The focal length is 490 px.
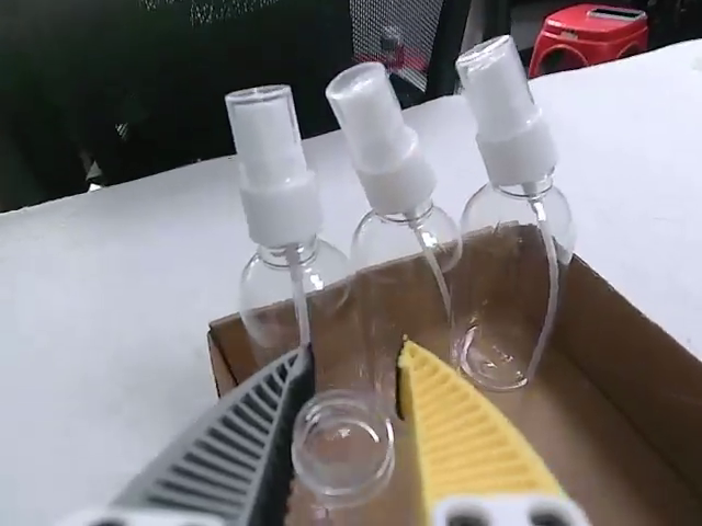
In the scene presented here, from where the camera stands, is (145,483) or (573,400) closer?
(145,483)

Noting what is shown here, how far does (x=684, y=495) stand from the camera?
182 mm

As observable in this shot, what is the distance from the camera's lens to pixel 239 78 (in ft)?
1.644

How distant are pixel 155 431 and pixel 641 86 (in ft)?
1.558

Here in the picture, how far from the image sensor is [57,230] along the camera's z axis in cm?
35.1

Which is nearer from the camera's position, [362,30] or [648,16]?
[362,30]

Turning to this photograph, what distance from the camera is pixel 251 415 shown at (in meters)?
0.096

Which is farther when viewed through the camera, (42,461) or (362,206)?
(362,206)

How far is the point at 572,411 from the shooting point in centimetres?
21.2

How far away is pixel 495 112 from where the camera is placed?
0.157 m

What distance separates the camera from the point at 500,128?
0.158 m

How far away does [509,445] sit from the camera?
90mm

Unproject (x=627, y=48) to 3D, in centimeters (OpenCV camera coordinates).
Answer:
(81.9, -63.9, 146.3)

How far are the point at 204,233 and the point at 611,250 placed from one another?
25.4cm

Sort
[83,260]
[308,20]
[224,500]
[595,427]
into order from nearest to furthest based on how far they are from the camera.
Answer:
[224,500] < [595,427] < [83,260] < [308,20]

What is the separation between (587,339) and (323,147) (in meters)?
0.268

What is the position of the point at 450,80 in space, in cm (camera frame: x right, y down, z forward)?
(12.5, -23.1, 62.1)

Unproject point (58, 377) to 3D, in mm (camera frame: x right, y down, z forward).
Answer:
(-147, 57, 251)

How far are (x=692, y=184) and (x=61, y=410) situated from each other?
1.287ft

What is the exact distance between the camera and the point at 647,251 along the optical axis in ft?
0.931

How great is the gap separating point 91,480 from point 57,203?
24.8 cm

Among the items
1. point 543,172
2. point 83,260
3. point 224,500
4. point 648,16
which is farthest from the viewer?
point 648,16

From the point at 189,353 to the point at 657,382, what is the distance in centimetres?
21.1
